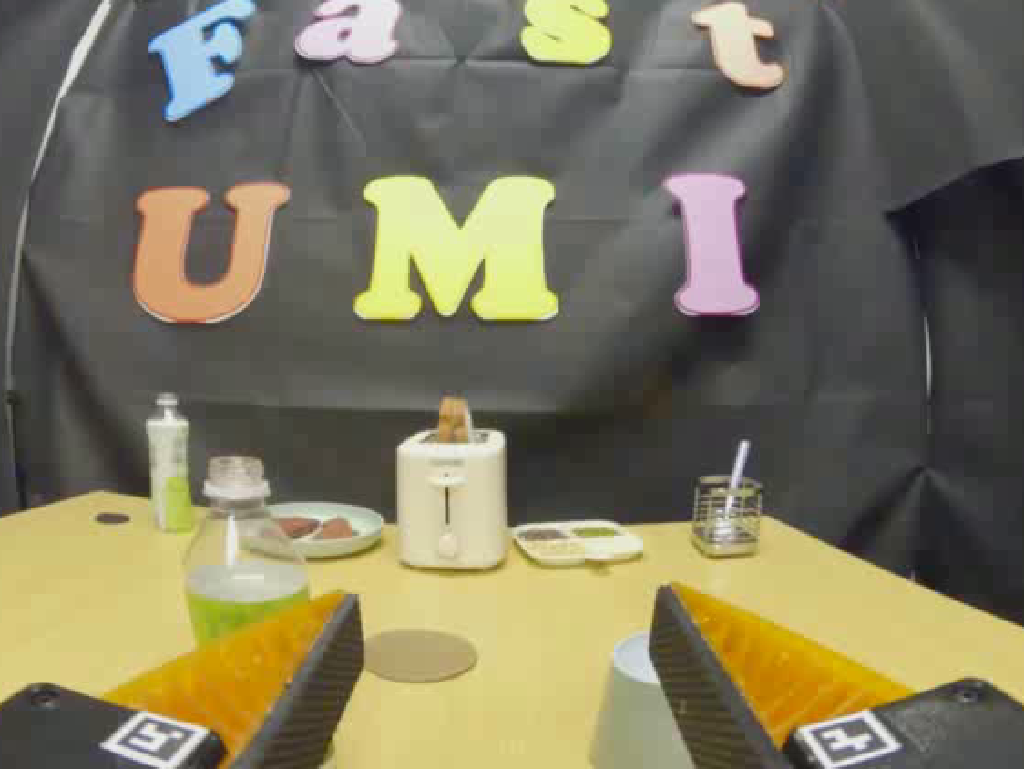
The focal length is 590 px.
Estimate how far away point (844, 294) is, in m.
0.936
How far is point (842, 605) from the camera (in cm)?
45.5
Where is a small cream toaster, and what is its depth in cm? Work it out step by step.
Position in the image: (452, 471)
Edge pixels: (395, 502), (504, 498)
Apparent span = √((504 - 395)² + (502 - 498)²) = 109 px
Actual span ≈ 12.7 cm
Depth = focal length · actual span / apparent span = 590 · 12.7 / 109 = 68.7 cm
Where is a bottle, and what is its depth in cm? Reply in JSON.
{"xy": [243, 567], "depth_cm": 21.3}
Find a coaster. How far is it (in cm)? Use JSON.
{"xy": [412, 653], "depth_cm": 39.7}
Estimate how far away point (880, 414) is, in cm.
91.0
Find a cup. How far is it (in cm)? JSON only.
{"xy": [638, 753], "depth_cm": 22.1}
